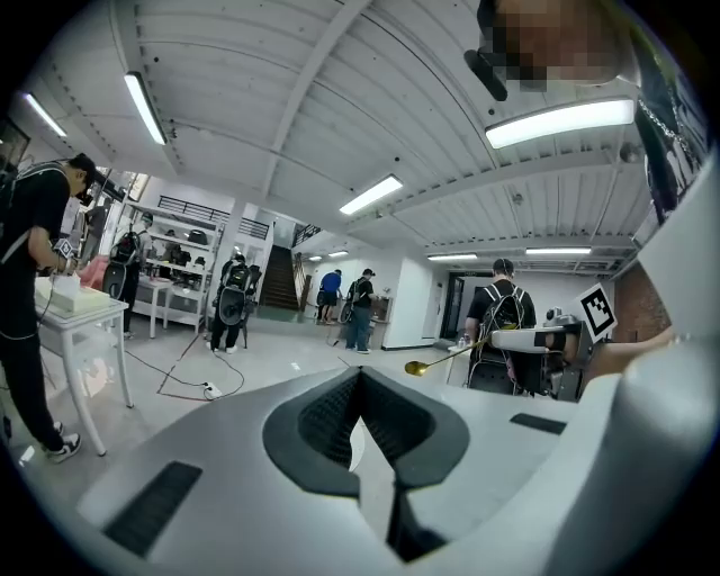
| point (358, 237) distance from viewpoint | 14.5 feet |
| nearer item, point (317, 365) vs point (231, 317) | point (231, 317) |
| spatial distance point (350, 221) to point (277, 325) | 9.7 feet |
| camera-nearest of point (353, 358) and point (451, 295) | point (353, 358) |
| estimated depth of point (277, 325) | 11.5 feet |
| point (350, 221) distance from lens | 12.9 feet |
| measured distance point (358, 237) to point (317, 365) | 10.6 feet |
